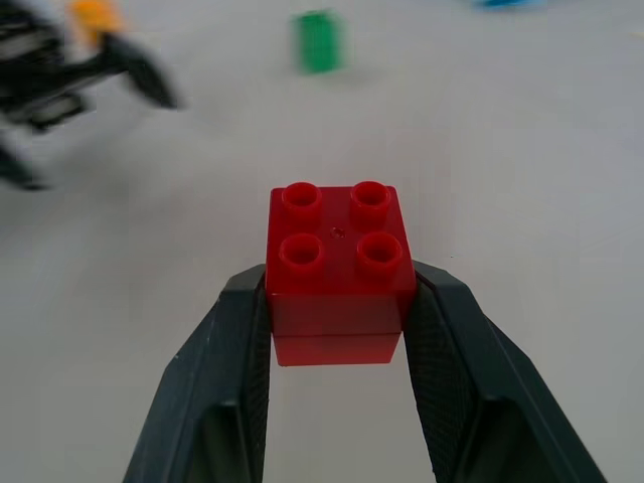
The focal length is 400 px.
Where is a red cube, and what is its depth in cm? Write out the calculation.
Location: (340, 272)
Endpoints: (265, 274), (413, 272)
Size in the image = √((413 − 265)² + (274 − 272)²) = 148 px
True size ≈ 3.1 cm
Depth = focal length × true size ÷ size in the image = 400 × 3.1 ÷ 148 = 8.4 cm
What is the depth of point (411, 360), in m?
0.085
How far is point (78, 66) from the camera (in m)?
0.235
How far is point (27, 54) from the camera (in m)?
0.213
